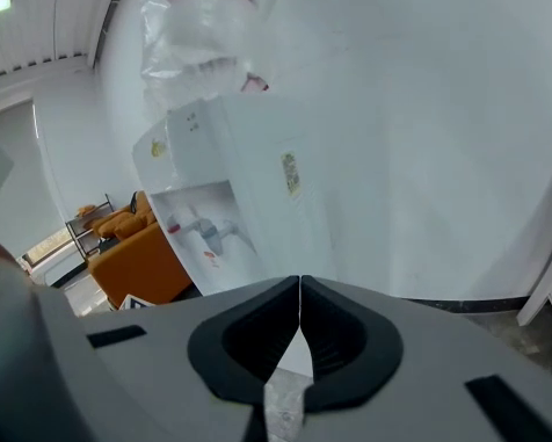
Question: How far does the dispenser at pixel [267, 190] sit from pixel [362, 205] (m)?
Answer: 0.340 m

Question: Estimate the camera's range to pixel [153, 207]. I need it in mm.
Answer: 316 mm

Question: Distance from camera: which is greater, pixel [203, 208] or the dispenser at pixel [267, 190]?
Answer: pixel [203, 208]

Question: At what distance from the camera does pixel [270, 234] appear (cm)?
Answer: 23.5 cm

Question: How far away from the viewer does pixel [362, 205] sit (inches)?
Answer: 17.7 in

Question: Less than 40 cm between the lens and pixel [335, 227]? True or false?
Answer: false

